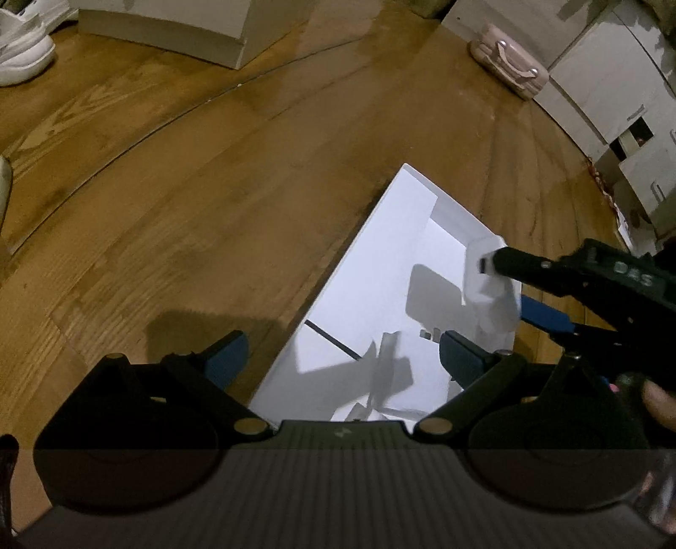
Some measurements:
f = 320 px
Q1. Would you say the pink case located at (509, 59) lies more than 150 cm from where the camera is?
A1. No

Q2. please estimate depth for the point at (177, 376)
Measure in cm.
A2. 7.9 cm

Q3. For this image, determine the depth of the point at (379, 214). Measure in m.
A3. 0.260 m

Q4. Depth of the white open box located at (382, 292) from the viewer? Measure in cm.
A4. 23.3 cm

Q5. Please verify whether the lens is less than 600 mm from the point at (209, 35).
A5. Yes

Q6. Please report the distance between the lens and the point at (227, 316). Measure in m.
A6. 0.205 m

